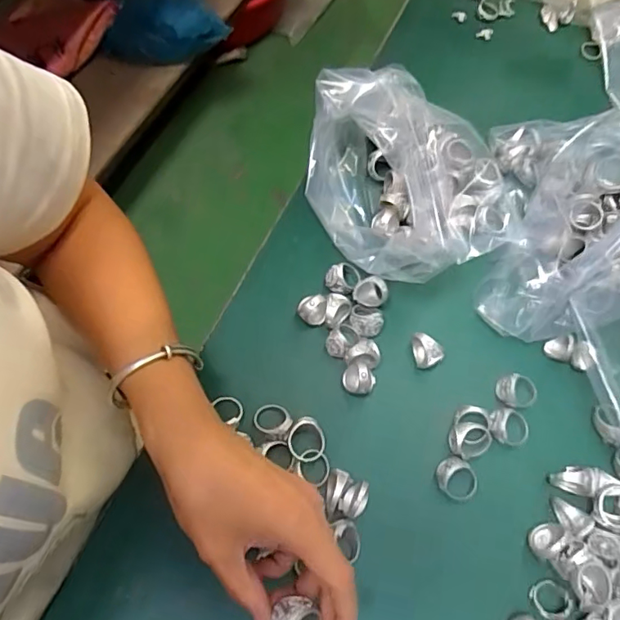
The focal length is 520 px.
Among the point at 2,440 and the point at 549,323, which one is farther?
the point at 549,323

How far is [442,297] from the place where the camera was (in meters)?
0.42

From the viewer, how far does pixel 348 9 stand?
152.3 cm

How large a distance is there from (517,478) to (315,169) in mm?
281

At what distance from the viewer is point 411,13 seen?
0.54 m

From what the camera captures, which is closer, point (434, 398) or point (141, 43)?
point (434, 398)

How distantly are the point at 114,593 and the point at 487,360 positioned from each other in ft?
1.01

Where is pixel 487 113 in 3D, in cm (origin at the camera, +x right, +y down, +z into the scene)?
(18.2, -20.2, 53.2)

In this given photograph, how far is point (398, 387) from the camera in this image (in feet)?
1.29

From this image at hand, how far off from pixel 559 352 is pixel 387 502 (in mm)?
175

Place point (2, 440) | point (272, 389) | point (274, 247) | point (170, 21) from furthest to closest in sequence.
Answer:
1. point (170, 21)
2. point (274, 247)
3. point (272, 389)
4. point (2, 440)

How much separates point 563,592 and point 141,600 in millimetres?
273

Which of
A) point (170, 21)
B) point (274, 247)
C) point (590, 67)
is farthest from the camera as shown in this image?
point (170, 21)

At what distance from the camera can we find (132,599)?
330 millimetres

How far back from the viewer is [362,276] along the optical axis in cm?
40.4

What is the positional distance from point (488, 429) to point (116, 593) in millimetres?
273

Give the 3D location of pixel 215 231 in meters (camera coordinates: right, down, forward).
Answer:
(-0.227, -0.190, 1.245)

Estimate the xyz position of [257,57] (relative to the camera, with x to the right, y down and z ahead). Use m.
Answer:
(-0.141, -0.675, 1.387)

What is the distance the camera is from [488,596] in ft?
1.12

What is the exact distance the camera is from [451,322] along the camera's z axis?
414 mm

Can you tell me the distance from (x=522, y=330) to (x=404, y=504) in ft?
0.51

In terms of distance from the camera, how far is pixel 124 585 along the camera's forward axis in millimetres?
334

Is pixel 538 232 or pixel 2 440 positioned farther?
pixel 538 232
